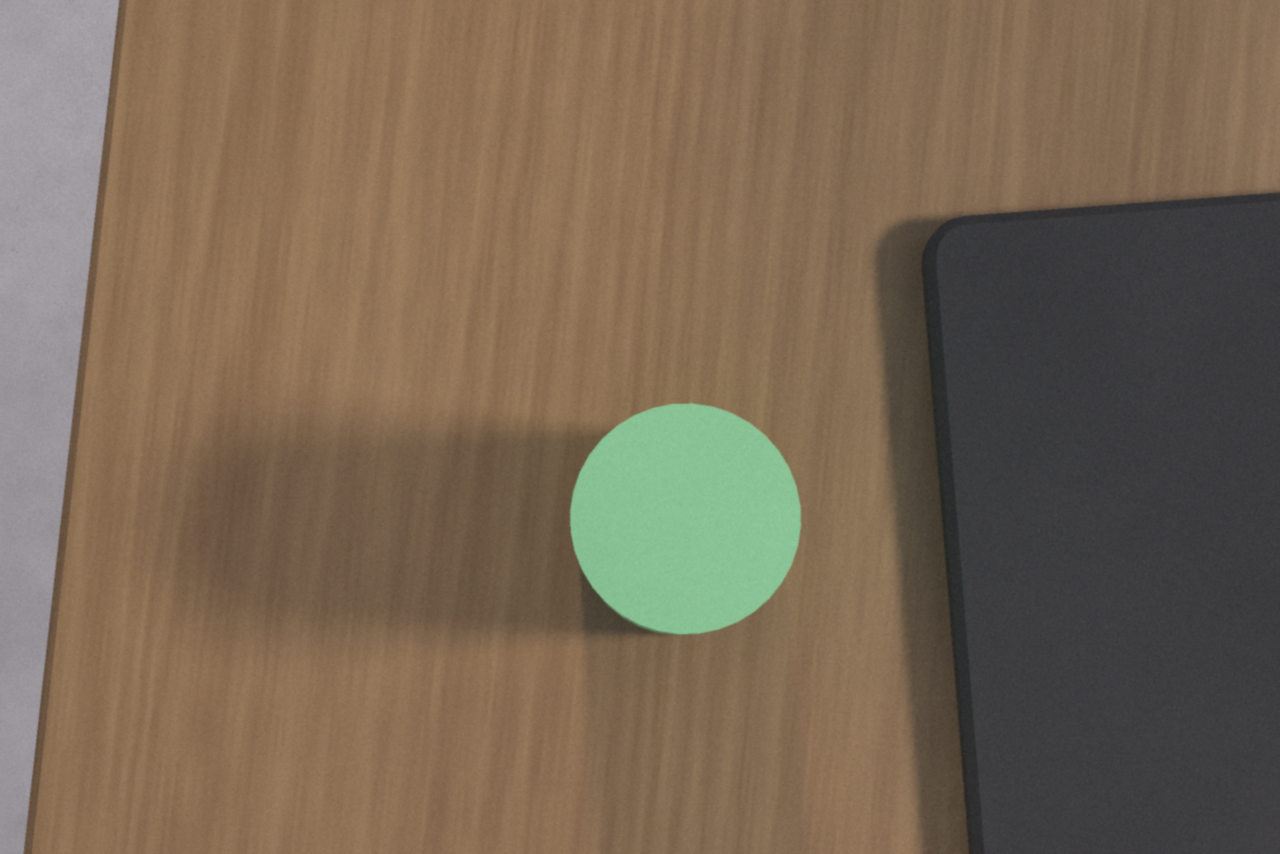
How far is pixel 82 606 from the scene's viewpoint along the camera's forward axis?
24.75 inches

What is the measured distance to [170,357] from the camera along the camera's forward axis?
24.88 inches

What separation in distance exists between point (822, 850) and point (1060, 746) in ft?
0.17

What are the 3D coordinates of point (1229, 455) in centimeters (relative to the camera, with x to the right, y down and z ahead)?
(11.5, 0.6, 61.9)

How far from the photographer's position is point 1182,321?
621 mm

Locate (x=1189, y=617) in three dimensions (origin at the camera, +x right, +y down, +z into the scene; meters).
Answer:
(0.107, 0.037, 0.617)

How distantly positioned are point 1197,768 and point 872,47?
15.6 centimetres

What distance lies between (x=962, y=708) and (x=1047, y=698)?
0.054 ft

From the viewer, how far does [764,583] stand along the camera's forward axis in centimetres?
55.4

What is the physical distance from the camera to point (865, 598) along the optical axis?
62.9cm

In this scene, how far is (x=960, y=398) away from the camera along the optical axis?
2.033ft

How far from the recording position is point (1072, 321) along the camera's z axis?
621mm

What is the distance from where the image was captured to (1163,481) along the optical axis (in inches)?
24.35

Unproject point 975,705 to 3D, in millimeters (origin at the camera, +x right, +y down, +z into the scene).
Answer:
(65, 54, 616)

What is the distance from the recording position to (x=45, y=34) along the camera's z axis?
4.392 feet

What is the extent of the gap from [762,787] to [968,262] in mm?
111

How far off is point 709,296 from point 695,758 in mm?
92

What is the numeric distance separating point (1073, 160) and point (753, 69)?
6.6 centimetres
